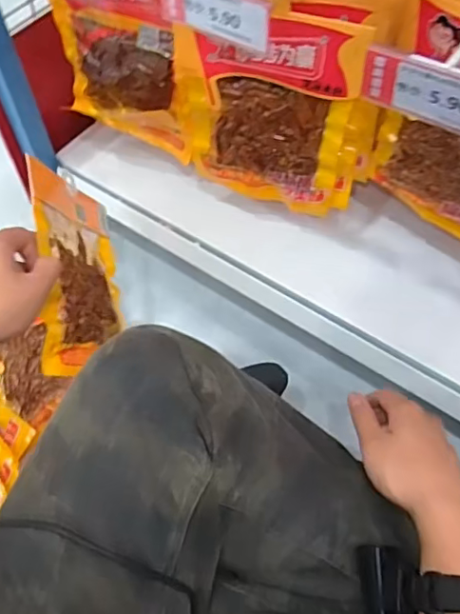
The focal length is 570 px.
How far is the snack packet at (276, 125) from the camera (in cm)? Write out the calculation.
Endpoints: (289, 11), (289, 209)
Physical size ≈ 20.1 cm
Size in pixels = 209 − 11 = 198 px
Distance = focal length × physical size ÷ size in pixels = 570 × 20.1 ÷ 198 = 57.9 cm
